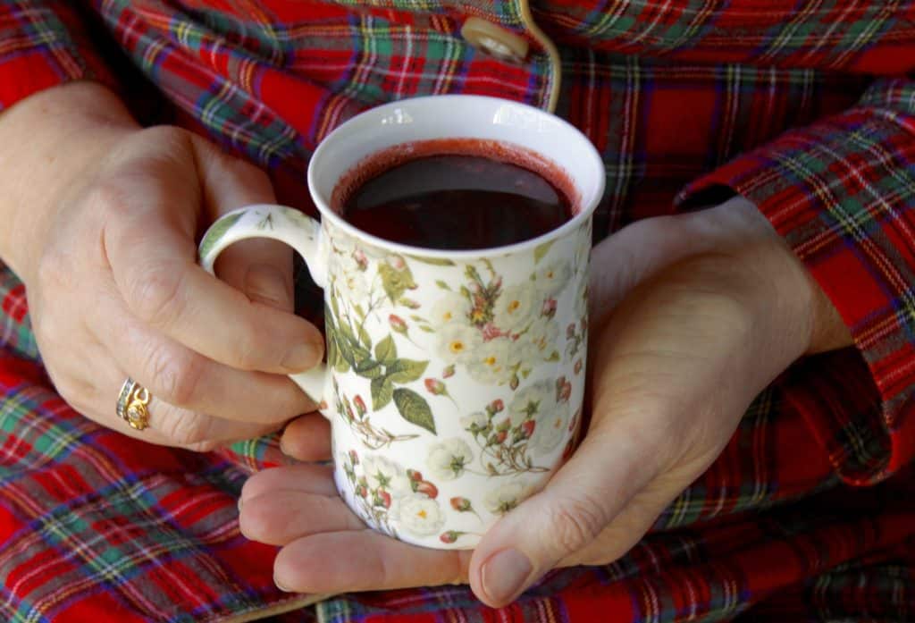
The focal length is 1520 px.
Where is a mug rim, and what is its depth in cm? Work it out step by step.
Location: (456, 254)
Edges: (310, 185), (604, 185)
Size in the image = 604 − 310 = 294 px
Actual size ≈ 7.8 cm
Distance from the camera = focal length × actual size / size in the image = 1520 × 7.8 / 294 = 40.3 cm
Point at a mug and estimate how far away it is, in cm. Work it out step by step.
Location: (441, 333)
Edges: (430, 99), (452, 545)
Size in the image = √((452 − 430)² + (545 − 99)²) = 447 px
Actual size ≈ 12.7 cm
Distance from the camera = focal length × actual size / size in the image = 1520 × 12.7 / 447 = 43.2 cm
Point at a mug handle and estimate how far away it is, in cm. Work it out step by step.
Location: (289, 235)
Edges: (251, 206), (328, 416)
Size in the image = √((328 − 251)² + (416 − 206)²) = 224 px
Actual size ≈ 6.5 cm
Distance from the camera = focal length × actual size / size in the image = 1520 × 6.5 / 224 = 44.1 cm
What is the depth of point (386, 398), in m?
0.430
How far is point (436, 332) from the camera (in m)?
0.411
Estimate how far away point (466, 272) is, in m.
0.399
